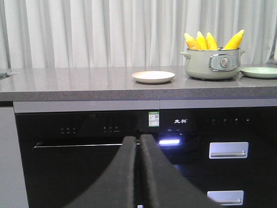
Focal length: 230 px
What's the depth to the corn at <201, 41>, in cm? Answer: Depth: 113.5 cm.
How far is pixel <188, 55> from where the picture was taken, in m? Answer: It's about 1.047 m away.
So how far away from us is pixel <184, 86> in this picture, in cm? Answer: The camera is 94.8 cm from pixel <184, 86>.
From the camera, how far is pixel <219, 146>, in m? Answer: That's 1.006 m.
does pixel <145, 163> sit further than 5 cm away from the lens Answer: yes
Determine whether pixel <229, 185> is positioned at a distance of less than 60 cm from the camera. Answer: no
